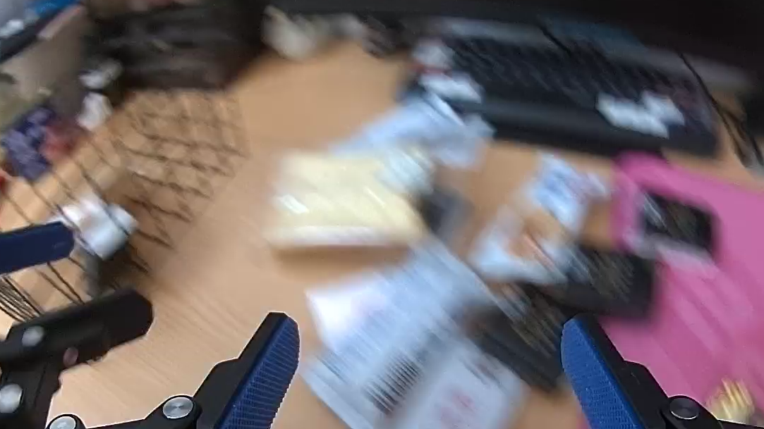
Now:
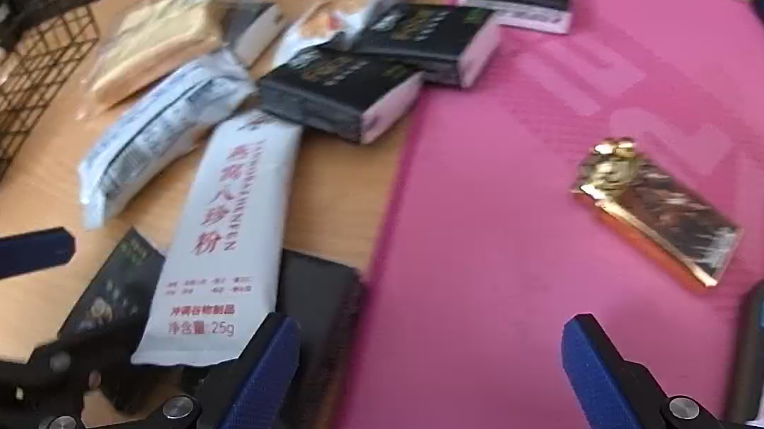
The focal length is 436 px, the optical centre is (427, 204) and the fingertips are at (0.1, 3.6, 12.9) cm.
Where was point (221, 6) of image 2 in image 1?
[427, 202]
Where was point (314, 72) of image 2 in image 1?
[533, 334]
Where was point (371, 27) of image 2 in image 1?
[573, 272]
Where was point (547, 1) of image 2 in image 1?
[695, 241]
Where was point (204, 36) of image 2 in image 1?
[413, 230]
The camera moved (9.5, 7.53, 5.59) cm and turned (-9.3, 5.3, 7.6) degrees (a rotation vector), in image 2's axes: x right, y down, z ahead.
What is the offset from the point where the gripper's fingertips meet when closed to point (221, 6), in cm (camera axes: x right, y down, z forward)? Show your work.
Same point in image 1: (427, 202)
Lens distortion: too large to triangulate
Estimated depth ≈ 21.6 cm
Right of the camera ≈ -12.1 cm
Down from the camera ≈ -11.6 cm
From the fingertips = (right, down, depth) − fingertips = (-12.1, -11.6, 21.6) − (0.1, 3.6, 12.9) = (-12.2, -15.2, 8.7) cm
Between the fingers? no
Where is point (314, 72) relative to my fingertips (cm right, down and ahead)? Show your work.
Same point in image 1: (533, 334)
Lens distortion: small
With the camera's turn undone = (533, 334) rotated by (9.3, -5.3, -7.6) degrees = (499, 247)
Parallax in x = 499 − 314 = 185 px
Pixels from centre = 499 − 427 = 72 px
Depth = (focal length × move right − pixels from centre × move ahead) / parallax = (436 × 9.5 − 72 × 5.59) / 185 = (4142 − 402.48) / 185 = 3739.52 / 185 = 20.2 cm
Right of the camera ≈ -5.6 cm
Down from the camera ≈ -6.5 cm
From the fingertips = (right, down, depth) − fingertips = (-5.6, -6.5, 20.2) − (0.1, 3.6, 12.9) = (-5.7, -10.1, 7.3) cm
Between the fingers? no
